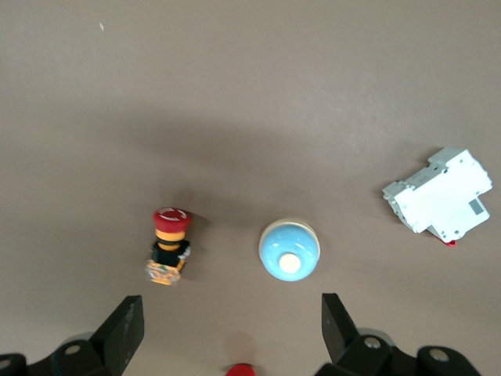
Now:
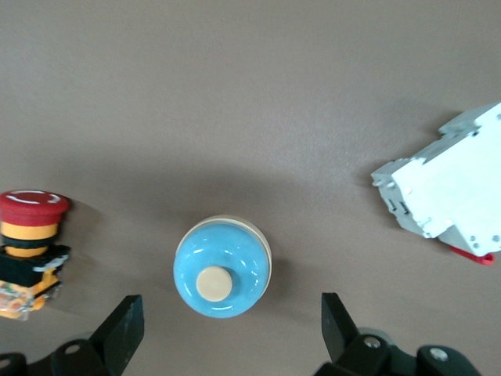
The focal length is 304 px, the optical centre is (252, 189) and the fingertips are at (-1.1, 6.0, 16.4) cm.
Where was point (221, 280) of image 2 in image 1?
[293, 261]
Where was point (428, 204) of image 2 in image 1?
[417, 213]
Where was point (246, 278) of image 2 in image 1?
[307, 258]
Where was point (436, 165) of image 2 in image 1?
[421, 191]
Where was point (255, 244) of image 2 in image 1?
[310, 237]
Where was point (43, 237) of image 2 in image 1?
[180, 239]
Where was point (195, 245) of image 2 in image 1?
[274, 240]
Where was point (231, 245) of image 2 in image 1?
[297, 240]
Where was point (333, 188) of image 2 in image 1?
[357, 199]
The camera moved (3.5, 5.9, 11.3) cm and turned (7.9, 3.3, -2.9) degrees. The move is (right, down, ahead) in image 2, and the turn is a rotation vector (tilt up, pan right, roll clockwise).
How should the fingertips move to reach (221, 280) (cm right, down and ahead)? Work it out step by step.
In image 1: (293, 261)
Lens distortion: small
With the camera's turn undone = (293, 261) rotated by (-7.9, -3.3, 2.9) degrees = (272, 308)
Shift in x = 272 - 221 = 51 px
Pixels from centre = 272 - 252 = 20 px
Depth = (focal length * move right - pixels from centre * move ahead) / shift = (304 * 3.5 - 20 * 11.3) / 51 = (1064 - 226) / 51 = 838 / 51 = 16.4 cm
Right of the camera = (x - centre x) * depth / focal length = (221 - 252) * 16.4 / 304 = -1.7 cm
Down from the camera = (y - centre y) * depth / focal length = (280 - 189) * 16.4 / 304 = 4.9 cm
From the fingertips = (right, down, depth) - fingertips = (-1.7, 4.9, 16.4) - (-1.1, 6.0, 16.4) = (-0.6, -1.1, 0.0) cm
Between the fingers? maybe
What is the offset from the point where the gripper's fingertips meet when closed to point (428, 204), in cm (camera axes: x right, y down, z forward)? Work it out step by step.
In image 1: (417, 213)
Lens distortion: small
With the camera's turn undone = (417, 213) rotated by (-7.9, -3.3, 2.9) degrees = (396, 262)
Shift in y = 262 - 204 = 58 px
Pixels from centre = 262 - 189 = 73 px
Depth = (focal length * move down - pixels from centre * move ahead) / shift = (304 * 5.9 - 73 * 11.3) / 58 = (1793.6 - 824.9) / 58 = 968.7 / 58 = 16.7 cm
Right of the camera = (x - centre x) * depth / focal length = (428 - 252) * 16.7 / 304 = 9.7 cm
Down from the camera = (y - centre y) * depth / focal length = (204 - 189) * 16.7 / 304 = 0.8 cm
From the fingertips = (right, down, depth) - fingertips = (9.7, 0.8, 16.7) - (-1.1, 6.0, 16.4) = (10.8, -5.2, 0.3) cm
Between the fingers? no
